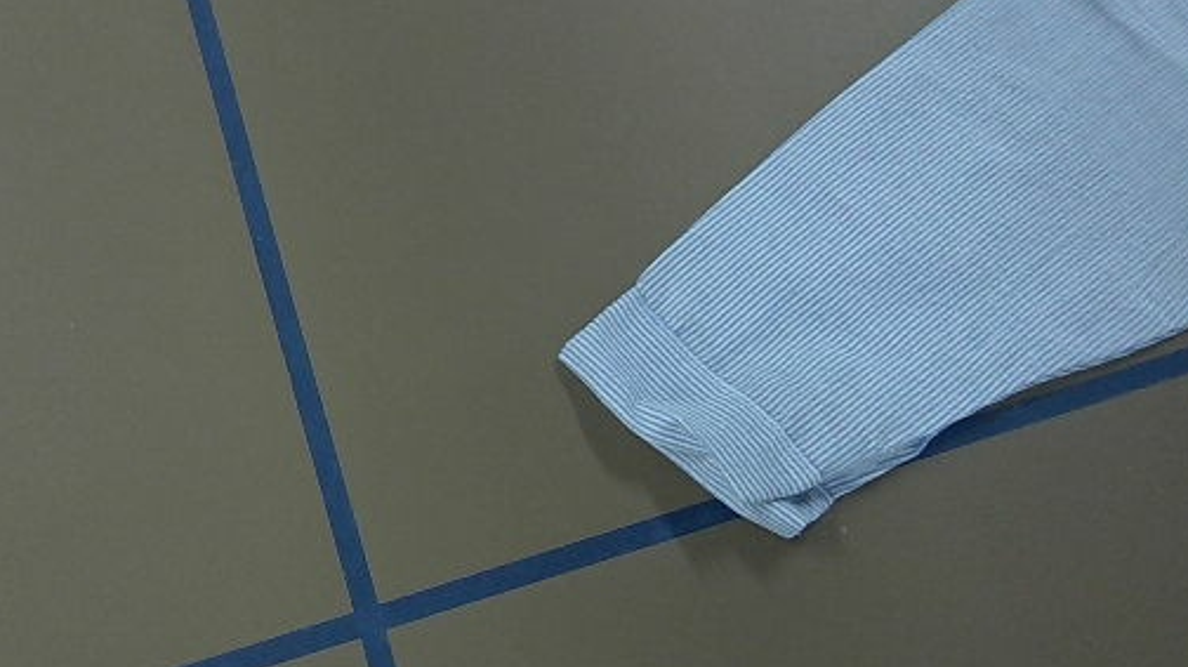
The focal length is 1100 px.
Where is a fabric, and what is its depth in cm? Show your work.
Location: (988, 222)
Edge pixels: (878, 69), (1107, 359)
Apparent size = sqrt((1107 - 878)**2 + (359 - 69)**2) = 370 px
Actual size ~ 15.1 cm
Distance = focal length * actual size / apparent size = 1100 * 15.1 / 370 = 44.9 cm
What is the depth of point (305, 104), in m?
0.479
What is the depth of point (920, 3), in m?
0.480
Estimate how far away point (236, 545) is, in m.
0.432
